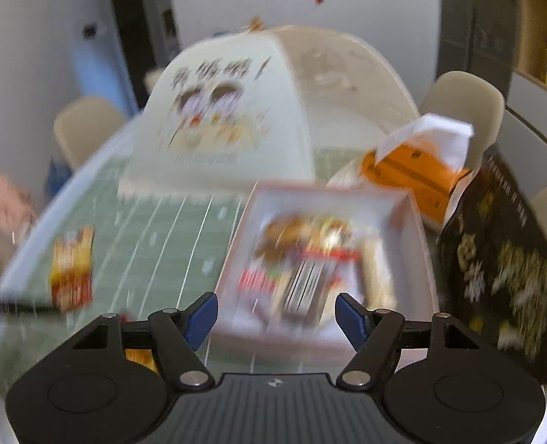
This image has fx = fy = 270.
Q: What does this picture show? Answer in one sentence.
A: A black gripper is in front of an open white box holding several small packaged items, on a greenish table with chairs around it.
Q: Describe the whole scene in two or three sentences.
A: An open white box with several small packets inside sits on a greenish table, with the black fingers of a gripper at the bottom of the view. An orange and white package and a shiny black surface are to the right of the box, and a few small colorful packets lie to its left. Pale chairs stand around the table, and the background is blurry.
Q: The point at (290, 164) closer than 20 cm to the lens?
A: nope
